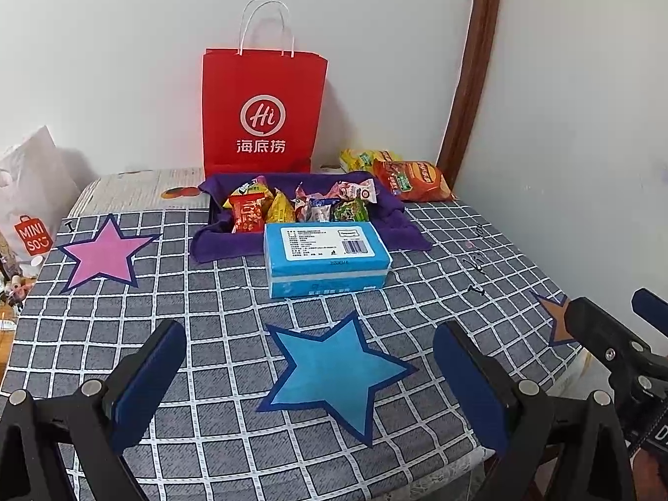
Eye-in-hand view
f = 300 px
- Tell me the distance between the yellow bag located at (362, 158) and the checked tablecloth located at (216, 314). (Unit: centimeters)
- 49.5 cm.
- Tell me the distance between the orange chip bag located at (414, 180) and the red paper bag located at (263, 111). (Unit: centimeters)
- 35.2 cm.
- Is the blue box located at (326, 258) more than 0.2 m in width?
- No.
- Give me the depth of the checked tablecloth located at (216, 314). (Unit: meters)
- 0.344 m.
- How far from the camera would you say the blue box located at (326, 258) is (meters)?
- 0.367 m.
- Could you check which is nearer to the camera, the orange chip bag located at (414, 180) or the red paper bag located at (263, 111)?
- The red paper bag.
